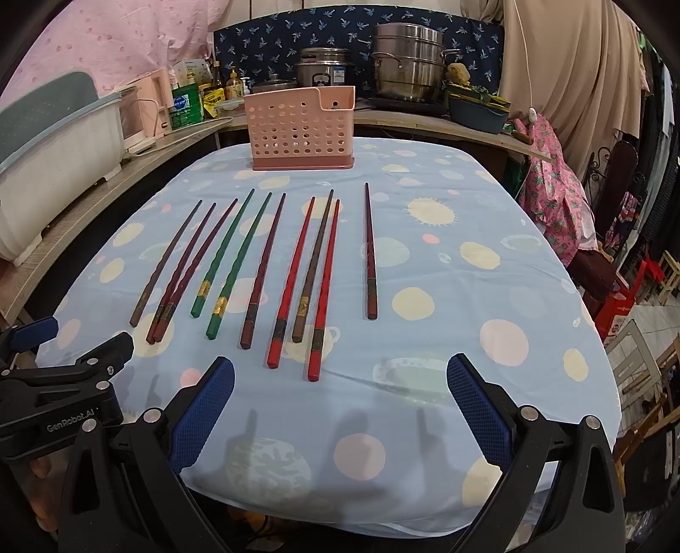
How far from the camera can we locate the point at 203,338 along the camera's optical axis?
189 mm

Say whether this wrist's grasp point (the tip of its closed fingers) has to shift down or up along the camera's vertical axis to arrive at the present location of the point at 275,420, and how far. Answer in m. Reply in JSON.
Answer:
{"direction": "down", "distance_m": 0.048}

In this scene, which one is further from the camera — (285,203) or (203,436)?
(285,203)

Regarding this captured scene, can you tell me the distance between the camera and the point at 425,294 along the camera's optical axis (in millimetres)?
218

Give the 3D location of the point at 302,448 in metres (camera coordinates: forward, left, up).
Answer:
(0.134, 0.023, -0.097)

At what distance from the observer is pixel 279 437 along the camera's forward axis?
0.454 ft

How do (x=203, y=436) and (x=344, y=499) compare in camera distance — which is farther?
(x=344, y=499)

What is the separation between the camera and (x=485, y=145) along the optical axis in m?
0.709

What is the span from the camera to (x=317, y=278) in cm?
23.5

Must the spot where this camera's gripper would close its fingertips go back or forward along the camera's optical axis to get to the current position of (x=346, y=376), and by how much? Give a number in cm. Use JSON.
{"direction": "forward", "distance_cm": 4.0}

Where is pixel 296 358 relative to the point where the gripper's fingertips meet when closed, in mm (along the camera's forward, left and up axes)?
(49, 33, -15)

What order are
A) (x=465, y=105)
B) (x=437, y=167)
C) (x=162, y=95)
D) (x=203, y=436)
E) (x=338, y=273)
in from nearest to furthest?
(x=203, y=436)
(x=338, y=273)
(x=437, y=167)
(x=162, y=95)
(x=465, y=105)

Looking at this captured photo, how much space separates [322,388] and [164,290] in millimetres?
191

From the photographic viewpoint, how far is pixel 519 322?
19.2 cm

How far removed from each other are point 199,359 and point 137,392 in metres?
0.066

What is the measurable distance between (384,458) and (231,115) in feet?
3.520

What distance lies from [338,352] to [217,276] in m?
0.144

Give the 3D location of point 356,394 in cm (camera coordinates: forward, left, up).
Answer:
(15.9, -0.9, -7.0)

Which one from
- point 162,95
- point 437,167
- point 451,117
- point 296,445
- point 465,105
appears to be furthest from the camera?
point 451,117

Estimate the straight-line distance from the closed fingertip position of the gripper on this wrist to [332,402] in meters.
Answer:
0.046

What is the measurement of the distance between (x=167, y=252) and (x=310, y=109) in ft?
0.985

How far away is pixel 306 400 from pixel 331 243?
15.8 cm

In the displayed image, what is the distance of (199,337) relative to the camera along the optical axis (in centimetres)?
19.0

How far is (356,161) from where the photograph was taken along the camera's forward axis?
0.443m

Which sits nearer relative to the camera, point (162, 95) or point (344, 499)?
point (344, 499)

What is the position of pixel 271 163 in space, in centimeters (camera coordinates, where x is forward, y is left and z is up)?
(42.6, 12.6, 21.9)

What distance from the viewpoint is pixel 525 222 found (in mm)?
308
